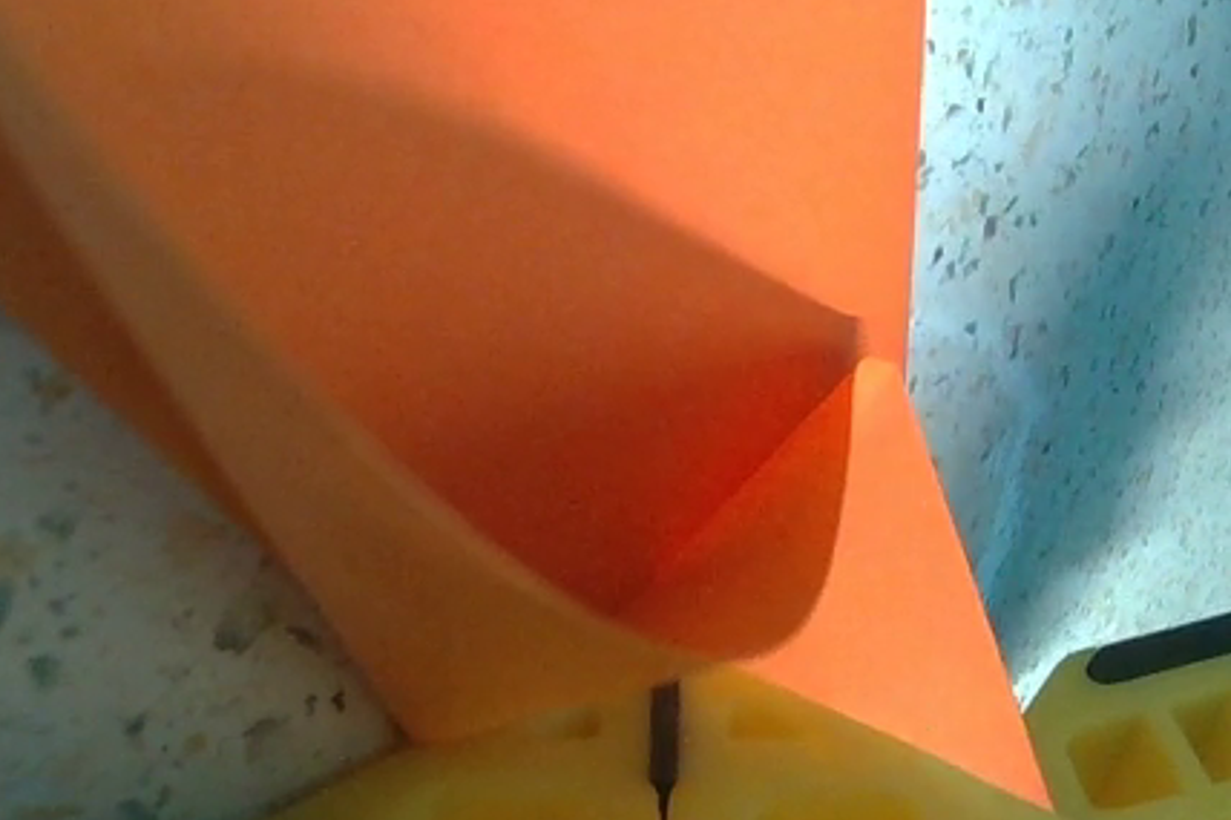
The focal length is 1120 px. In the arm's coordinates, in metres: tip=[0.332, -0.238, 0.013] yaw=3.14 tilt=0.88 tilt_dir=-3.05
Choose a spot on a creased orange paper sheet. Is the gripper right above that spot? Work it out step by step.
Creased orange paper sheet: pixel (392, 41)
Where the gripper would land: (630, 705)
Error right in the picture ≈ -0.019 m
Error up in the picture ≈ 0.059 m
Picture right, in the arm's axes = (cos(yaw), sin(yaw)) = (cos(3.14), sin(3.14)) = (-1.000, 0.002)
Picture up, in the arm's axes = (-sin(yaw), cos(yaw)) = (-0.002, -1.000)
Move = error right × picture right + error up × picture up = -0.019 × (-1.000, 0.002) + 0.059 × (-0.002, -1.000) = (0.019, -0.059) m
Target = tip + move = (0.332, -0.238) + (0.019, -0.059) = (0.351, -0.297) m
Length of the move = √(0.019² + (-0.059)²) = 0.062 m
Lined up (within 0.02 m)? 0.062 ≥ 0.02, so no
